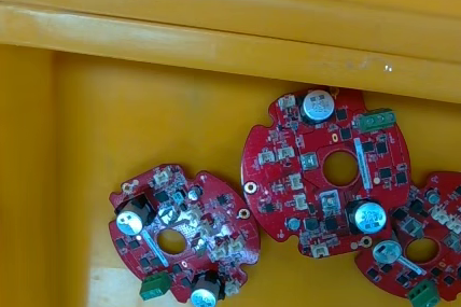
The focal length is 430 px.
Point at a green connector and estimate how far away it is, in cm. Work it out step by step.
Position in the image: (424, 295)
Edge pixels: (413, 305), (437, 287)
Apparent size = sqrt((437 - 413)^2 + (305 - 287)^2) = 30 px
Physical size: about 1.9 cm
Depth = focal length * physical size / apparent size = 430 * 1.9 / 30 = 27.2 cm
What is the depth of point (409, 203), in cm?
24.1
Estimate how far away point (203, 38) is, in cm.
16.2
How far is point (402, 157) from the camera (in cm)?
22.9
